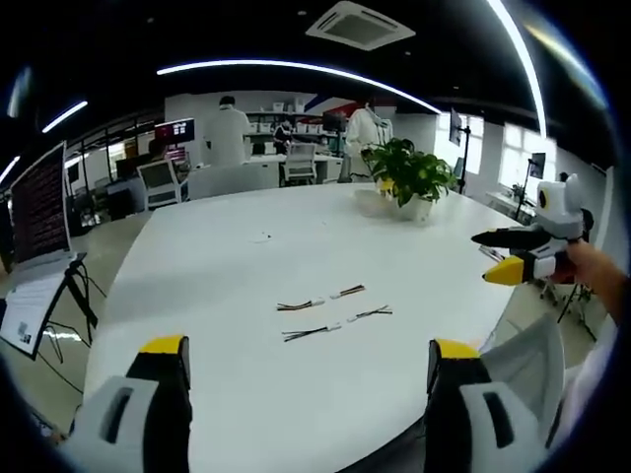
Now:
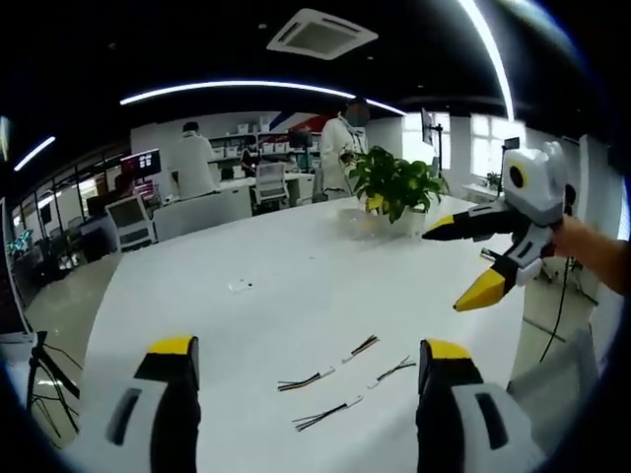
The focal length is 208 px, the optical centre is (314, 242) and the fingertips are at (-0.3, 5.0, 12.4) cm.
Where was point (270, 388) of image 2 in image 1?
[270, 308]
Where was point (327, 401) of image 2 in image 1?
[312, 324]
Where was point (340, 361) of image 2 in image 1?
[329, 296]
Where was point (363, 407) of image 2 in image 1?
[342, 333]
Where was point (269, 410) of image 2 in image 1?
[265, 323]
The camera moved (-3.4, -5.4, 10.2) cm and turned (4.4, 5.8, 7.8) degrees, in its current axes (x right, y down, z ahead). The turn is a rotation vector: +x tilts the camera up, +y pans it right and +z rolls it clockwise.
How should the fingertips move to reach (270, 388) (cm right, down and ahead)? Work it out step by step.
In image 1: (270, 308)
Lens distortion: too large to triangulate
Depth ≈ 24.7 cm
Right of the camera ≈ -6.5 cm
Down from the camera ≈ 21.6 cm
From the fingertips = (right, down, depth) − fingertips = (-6.5, 21.6, 24.7) − (-0.3, 5.0, 12.4) = (-6.2, 16.6, 12.3) cm
Would closing now pinch that exact spot? no
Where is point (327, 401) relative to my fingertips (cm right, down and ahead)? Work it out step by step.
In image 1: (312, 324)
Lens distortion: too large to triangulate
Depth ≈ 22.7 cm
Right of the camera ≈ 1.9 cm
Down from the camera ≈ 22.2 cm
From the fingertips = (right, down, depth) − fingertips = (1.9, 22.2, 22.7) − (-0.3, 5.0, 12.4) = (2.2, 17.2, 10.3) cm
Would closing now pinch that exact spot? no
